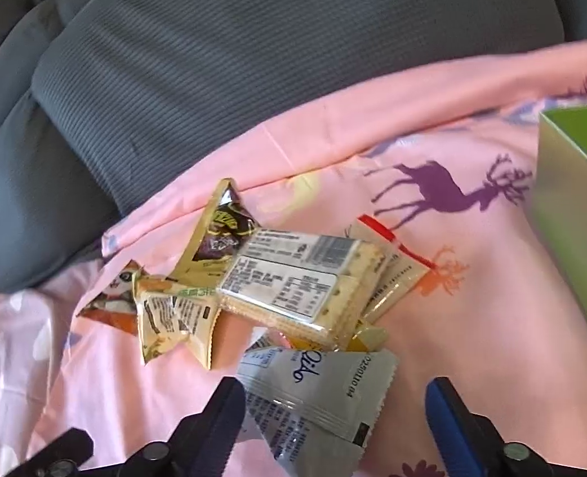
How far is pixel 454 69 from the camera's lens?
27.4 cm

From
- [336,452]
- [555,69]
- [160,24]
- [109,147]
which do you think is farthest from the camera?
[109,147]

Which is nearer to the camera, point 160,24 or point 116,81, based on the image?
point 160,24

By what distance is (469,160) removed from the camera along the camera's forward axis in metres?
0.234

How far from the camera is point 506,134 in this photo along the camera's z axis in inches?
9.18

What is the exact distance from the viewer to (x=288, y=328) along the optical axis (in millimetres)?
166

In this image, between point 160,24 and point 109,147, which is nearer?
point 160,24

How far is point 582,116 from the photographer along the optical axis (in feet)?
0.381

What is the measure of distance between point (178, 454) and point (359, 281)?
111mm

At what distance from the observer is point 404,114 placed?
286 mm

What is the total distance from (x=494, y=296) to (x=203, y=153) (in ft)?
1.106

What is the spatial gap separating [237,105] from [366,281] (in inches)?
10.36

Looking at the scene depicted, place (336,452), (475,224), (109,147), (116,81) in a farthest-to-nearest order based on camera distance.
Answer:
(109,147), (116,81), (475,224), (336,452)

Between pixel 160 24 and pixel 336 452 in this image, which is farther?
pixel 160 24

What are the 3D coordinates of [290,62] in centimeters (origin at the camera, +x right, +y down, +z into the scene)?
(-0.7, -17.5, 31.5)

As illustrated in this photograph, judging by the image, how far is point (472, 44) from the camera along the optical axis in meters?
0.281

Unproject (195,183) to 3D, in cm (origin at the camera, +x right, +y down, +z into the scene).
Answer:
(-11.1, -6.4, 38.1)

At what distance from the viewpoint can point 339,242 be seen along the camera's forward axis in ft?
0.592

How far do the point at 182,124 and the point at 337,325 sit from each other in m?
0.314

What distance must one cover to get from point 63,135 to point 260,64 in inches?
12.98

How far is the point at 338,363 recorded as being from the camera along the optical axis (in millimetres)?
136

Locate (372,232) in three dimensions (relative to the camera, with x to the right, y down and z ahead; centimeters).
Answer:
(5.0, -0.4, 21.7)

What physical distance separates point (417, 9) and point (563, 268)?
272 mm
